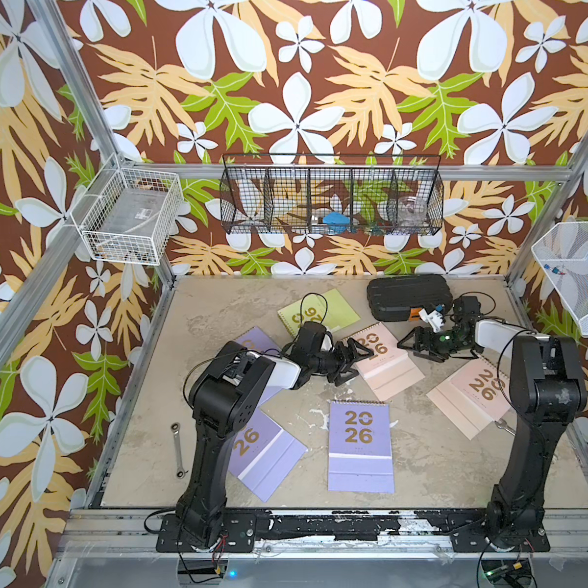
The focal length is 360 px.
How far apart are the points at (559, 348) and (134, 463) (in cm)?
93.2
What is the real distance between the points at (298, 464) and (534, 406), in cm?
52.7
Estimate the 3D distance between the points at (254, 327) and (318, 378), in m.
0.256
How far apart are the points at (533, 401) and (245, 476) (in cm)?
62.0
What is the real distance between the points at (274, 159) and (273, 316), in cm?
45.3
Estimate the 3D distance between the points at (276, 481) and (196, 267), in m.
0.772
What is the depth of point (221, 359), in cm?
59.8
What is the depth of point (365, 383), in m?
0.979
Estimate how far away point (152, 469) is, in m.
0.845
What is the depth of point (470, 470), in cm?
84.4
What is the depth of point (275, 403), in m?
0.949
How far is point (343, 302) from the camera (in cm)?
116.4
